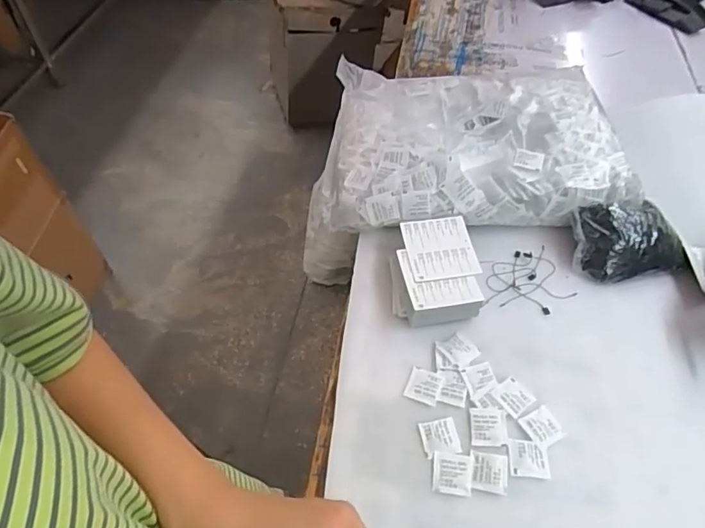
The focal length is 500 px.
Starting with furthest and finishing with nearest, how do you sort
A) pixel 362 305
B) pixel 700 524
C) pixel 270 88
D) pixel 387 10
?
pixel 270 88, pixel 387 10, pixel 362 305, pixel 700 524

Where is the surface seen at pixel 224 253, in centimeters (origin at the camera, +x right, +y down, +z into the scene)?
(-43.7, -3.6, 172.2)

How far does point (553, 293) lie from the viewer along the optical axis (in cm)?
69.4

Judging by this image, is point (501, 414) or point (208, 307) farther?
point (208, 307)

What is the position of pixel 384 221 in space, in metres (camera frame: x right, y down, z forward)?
(0.047, -0.061, 0.726)

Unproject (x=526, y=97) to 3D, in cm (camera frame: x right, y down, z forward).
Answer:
(28.8, -27.7, 83.6)

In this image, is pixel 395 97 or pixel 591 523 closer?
pixel 591 523

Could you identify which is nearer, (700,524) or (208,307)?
(700,524)

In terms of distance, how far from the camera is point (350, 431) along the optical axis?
0.575 metres

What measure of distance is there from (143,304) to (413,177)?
114.9 cm

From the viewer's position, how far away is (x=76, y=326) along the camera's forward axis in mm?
318

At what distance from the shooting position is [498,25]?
1.174 metres

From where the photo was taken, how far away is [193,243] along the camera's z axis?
1753mm

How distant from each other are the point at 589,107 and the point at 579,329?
1.247 ft

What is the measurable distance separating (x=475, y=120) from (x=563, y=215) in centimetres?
21.0

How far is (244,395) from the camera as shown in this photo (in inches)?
58.75

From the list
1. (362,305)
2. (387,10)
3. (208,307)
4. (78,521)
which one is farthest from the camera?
(387,10)

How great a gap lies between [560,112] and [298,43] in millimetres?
1402

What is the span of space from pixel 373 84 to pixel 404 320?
16.70 inches

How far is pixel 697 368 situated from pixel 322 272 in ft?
3.724

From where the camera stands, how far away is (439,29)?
1.155 metres

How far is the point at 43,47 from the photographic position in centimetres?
234.2

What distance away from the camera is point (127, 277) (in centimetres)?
169.0
